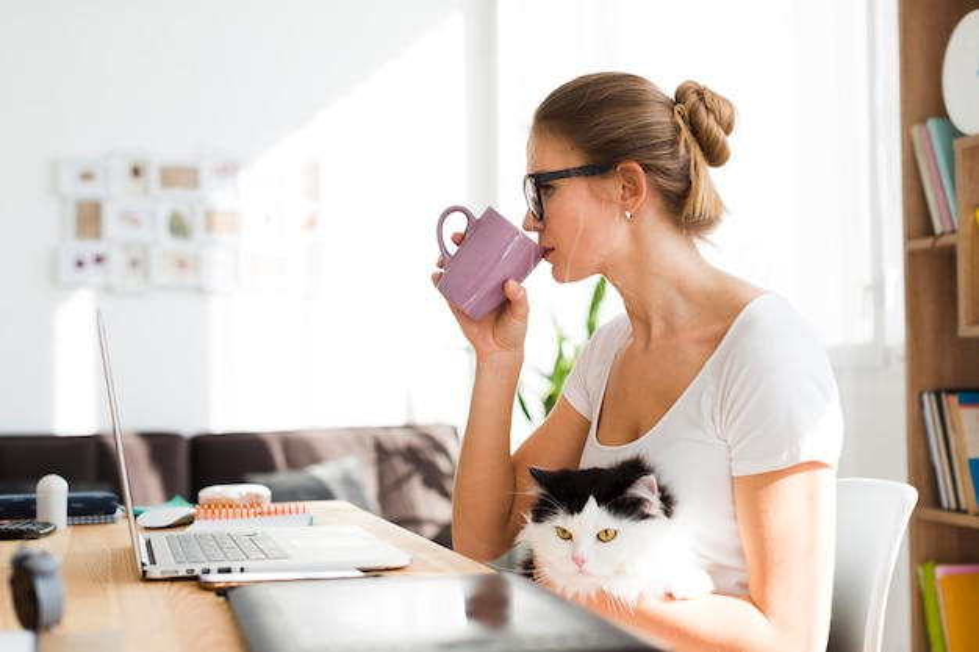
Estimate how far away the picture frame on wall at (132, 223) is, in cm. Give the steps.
Opposite edges: (104, 220), (154, 220)
Actual size ≈ 17.4 cm
Apparent size = 154 − 104 = 50 px
Focal length ≈ 1130 px
Depth = focal length × actual size ÷ apparent size = 1130 × 17.4 ÷ 50 = 393.2 cm
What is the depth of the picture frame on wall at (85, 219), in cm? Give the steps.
Opposite edges: (83, 199), (83, 240)
Actual size ≈ 13.9 cm
Apparent size = 240 − 199 = 41 px
Depth = focal length × actual size ÷ apparent size = 1130 × 13.9 ÷ 41 = 383.1 cm
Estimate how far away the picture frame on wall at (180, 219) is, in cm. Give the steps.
Opposite edges: (155, 221), (198, 221)
Actual size ≈ 15.0 cm
Apparent size = 198 − 155 = 43 px
Depth = focal length × actual size ÷ apparent size = 1130 × 15.0 ÷ 43 = 394.2 cm
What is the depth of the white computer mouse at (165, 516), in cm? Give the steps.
Opposite edges: (136, 520), (194, 515)
Actual size ≈ 8.9 cm
Apparent size = √((194 − 136)² + (520 − 515)²) = 58 px
Depth = focal length × actual size ÷ apparent size = 1130 × 8.9 ÷ 58 = 173.4 cm
